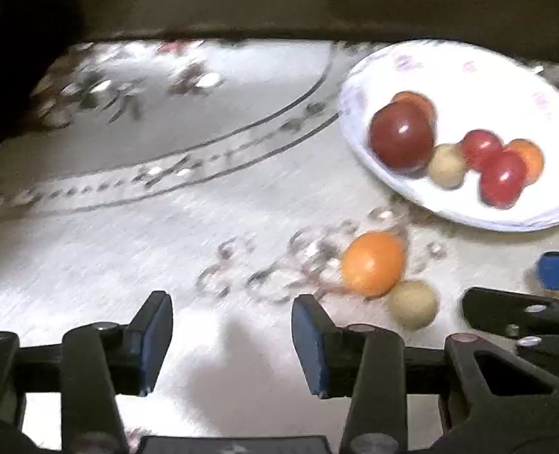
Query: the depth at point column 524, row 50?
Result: 38.7 centimeters
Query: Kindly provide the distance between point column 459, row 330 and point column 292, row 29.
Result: 27.1 centimeters
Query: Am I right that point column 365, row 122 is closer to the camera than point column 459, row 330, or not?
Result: no
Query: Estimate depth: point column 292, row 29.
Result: 37.1 centimeters
